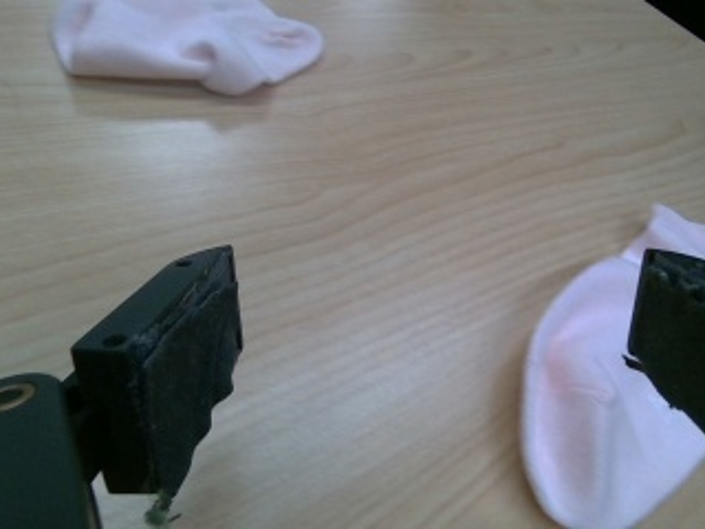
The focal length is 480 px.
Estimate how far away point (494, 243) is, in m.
0.20
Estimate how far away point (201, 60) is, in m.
0.20
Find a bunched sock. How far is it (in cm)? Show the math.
Pixel: (186, 38)
Edges: (56, 47), (322, 47)
Span in pixels = 322 - 56 = 266 px
Physical span: about 12.1 cm
Depth = focal length * physical span / span in pixels = 480 * 12.1 / 266 = 21.8 cm
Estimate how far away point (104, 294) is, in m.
0.14
